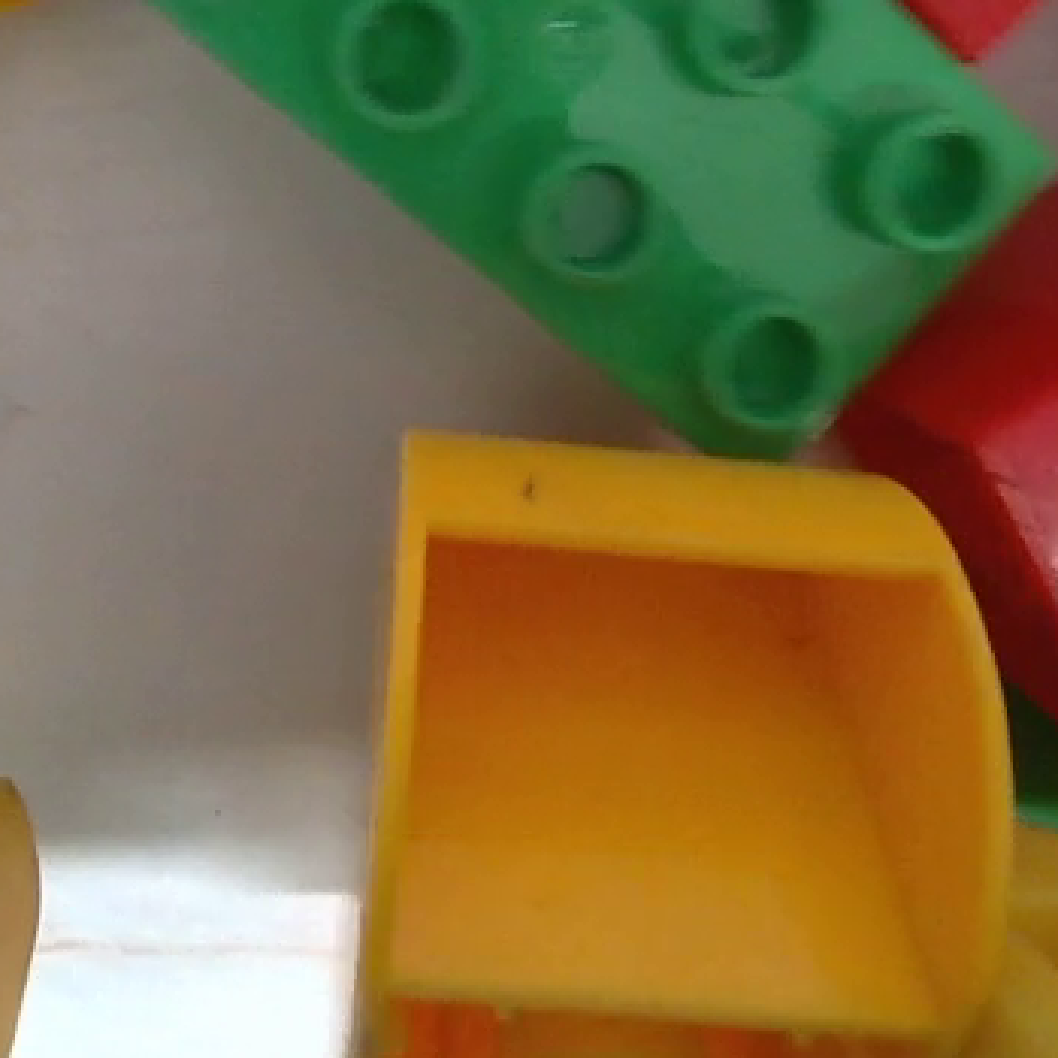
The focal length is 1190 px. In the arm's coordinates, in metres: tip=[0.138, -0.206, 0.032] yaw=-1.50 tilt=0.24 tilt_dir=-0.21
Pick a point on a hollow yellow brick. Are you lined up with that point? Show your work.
Hollow yellow brick: pixel (666, 766)
Spot straight below the gripper: (399, 839)
Offset right in the image ≈ 0.015 m
Offset up in the image ≈ 0.016 m
Image right, in the arm's axes = (cos(yaw), sin(yaw)) = (cos(-1.50), sin(-1.50)) = (0.071, -0.997)
Image up, in the arm's axes = (-sin(yaw), cos(yaw)) = (0.997, 0.071)
Move = offset right · image right + offset up · image up = 0.015 · (0.071, -0.997) + 0.016 · (0.997, 0.071) = (0.017, -0.014) m
Target = tip + move = (0.138, -0.206) + (0.017, -0.014) = (0.155, -0.220) m
Distance to move = √(0.017² + (-0.014)²) = 0.022 m
Lined up (within 0.02 m)? 0.022 ≥ 0.02, so no
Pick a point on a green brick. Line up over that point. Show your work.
Green brick: pixel (575, 49)
Spot straight below the gripper: (399, 839)
Offset right in the image ≈ 0.012 m
Offset up in the image ≈ 0.059 m
Image right, in the arm's axes = (cos(yaw), sin(yaw)) = (cos(-1.50), sin(-1.50)) = (0.071, -0.997)
Image up, in the arm's axes = (-sin(yaw), cos(yaw)) = (0.997, 0.071)
Move = offset right · image right + offset up · image up = 0.012 · (0.071, -0.997) + 0.059 · (0.997, 0.071) = (0.060, -0.008) m
Target = tip + move = (0.138, -0.206) + (0.060, -0.008) = (0.198, -0.214) m
Distance to move = √(0.060² + (-0.008)²) = 0.061 m
Lined up before moving (within 0.02 m)? 0.061 ≥ 0.02, so no
